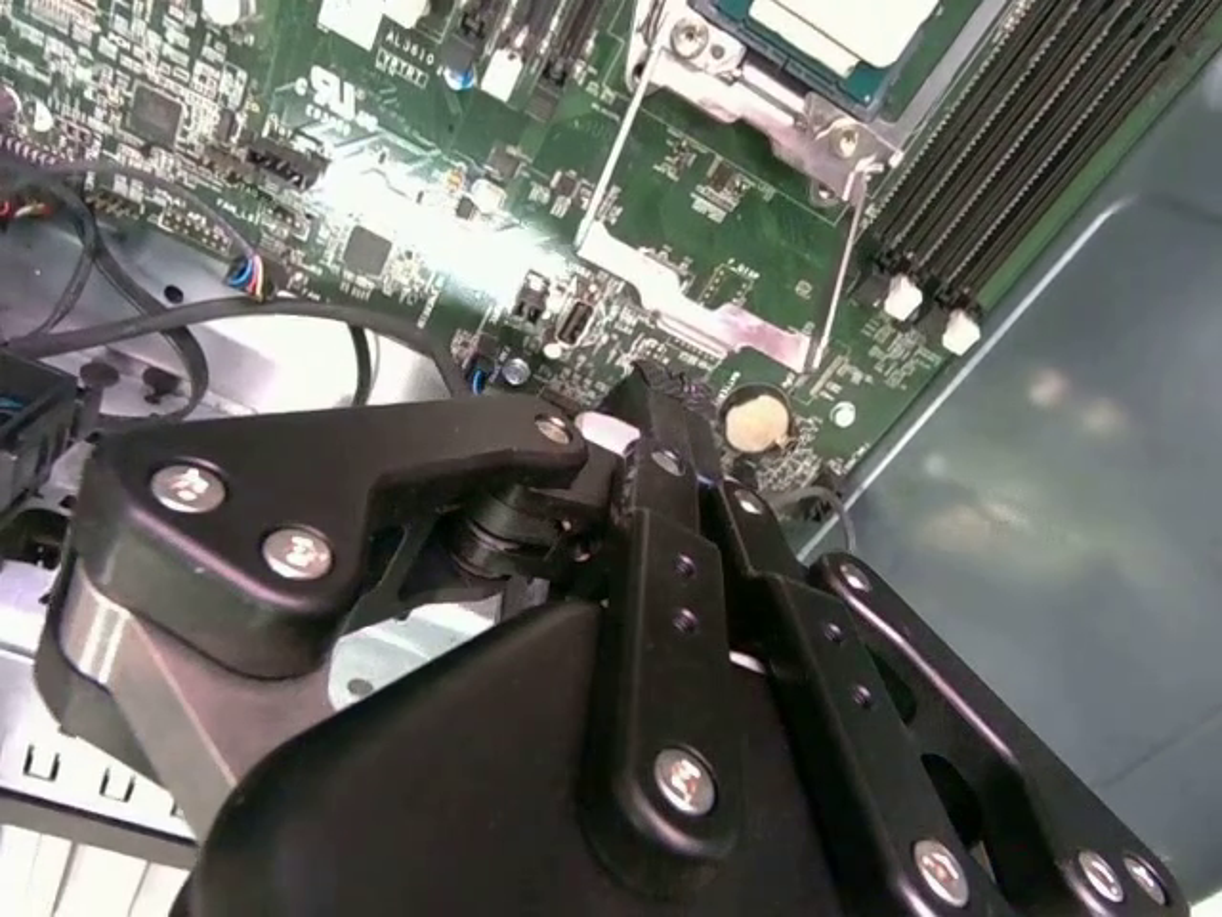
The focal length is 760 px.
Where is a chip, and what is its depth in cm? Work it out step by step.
Position in the image: (155, 115)
Opposite edges: (130, 107), (178, 125)
Apparent size = sqrt((178 - 130)^2 + (125 - 107)^2) = 51 px
Physical size: about 1.2 cm
Distance = focal length * physical size / apparent size = 760 * 1.2 / 51 = 17.9 cm
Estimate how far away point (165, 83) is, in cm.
18.3
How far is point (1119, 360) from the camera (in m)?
0.174
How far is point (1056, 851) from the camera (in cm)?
8.1
